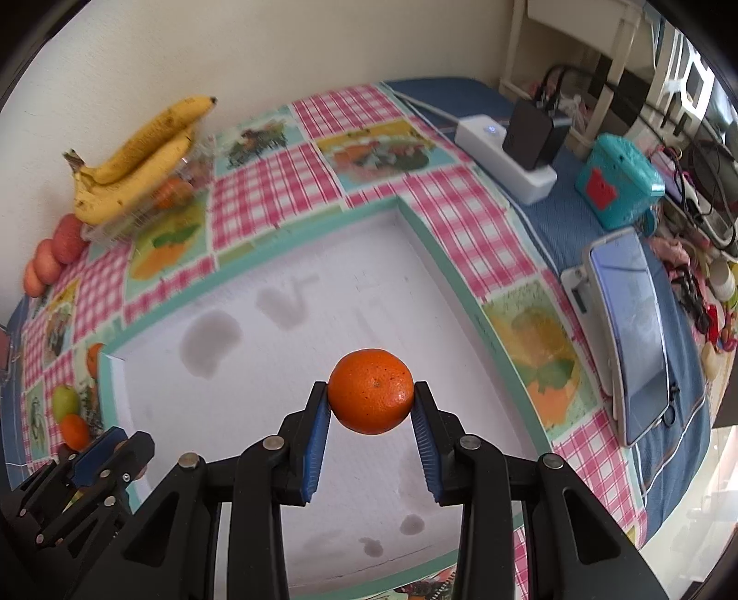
Q: Does the tangerine stretch wider than 8 centimeters?
A. No
B. Yes
A: A. No
Q: What's the camera's distance to the tangerine?
A. 22.5 centimeters
B. 10.4 centimeters
A: B. 10.4 centimeters
